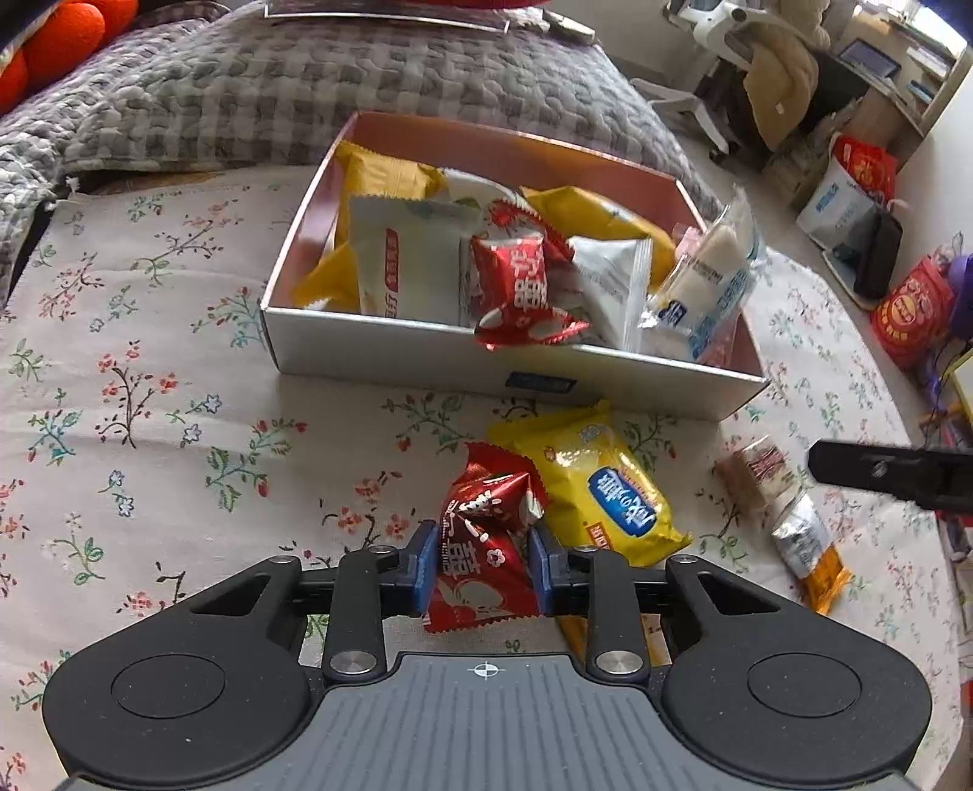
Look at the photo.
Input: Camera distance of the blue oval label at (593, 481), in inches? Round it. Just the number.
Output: 7
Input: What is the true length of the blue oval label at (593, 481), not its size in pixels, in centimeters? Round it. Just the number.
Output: 3
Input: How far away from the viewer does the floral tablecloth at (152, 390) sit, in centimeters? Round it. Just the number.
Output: 18
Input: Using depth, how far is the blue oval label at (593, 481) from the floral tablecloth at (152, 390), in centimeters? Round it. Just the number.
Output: 21
